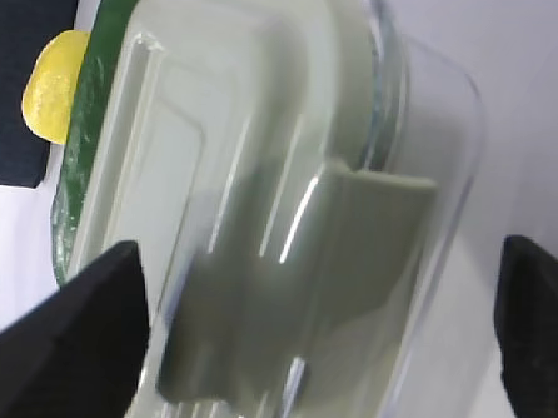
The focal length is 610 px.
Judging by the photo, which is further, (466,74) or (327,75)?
(466,74)

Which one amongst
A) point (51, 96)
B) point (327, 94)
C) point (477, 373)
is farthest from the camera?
point (51, 96)

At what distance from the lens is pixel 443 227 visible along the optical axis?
13.9 centimetres

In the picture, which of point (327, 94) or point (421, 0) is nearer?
point (327, 94)

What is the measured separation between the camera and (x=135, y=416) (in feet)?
0.413

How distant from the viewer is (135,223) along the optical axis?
141 millimetres

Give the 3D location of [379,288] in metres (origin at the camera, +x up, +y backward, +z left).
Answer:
(-0.013, -0.103, -0.017)

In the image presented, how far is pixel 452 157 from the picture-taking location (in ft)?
0.451

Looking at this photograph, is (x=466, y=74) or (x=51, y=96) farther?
(x=51, y=96)

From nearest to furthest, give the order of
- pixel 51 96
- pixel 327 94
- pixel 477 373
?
pixel 327 94 → pixel 477 373 → pixel 51 96

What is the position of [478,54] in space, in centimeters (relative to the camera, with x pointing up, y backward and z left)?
(3.5, -13.3, -4.5)

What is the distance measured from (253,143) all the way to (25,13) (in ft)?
1.180

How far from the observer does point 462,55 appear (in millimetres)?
137

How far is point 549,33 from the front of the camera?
0.388 feet

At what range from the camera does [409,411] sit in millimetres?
145

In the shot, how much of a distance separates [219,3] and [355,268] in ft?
0.192

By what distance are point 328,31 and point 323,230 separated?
3.1cm

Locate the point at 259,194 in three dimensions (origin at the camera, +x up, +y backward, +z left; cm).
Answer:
(0.2, -10.1, 0.3)

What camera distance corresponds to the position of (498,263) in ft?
0.416

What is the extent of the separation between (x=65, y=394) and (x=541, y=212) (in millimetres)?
89

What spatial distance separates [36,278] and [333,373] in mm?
385

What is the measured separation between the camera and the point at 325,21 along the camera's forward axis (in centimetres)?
9.5
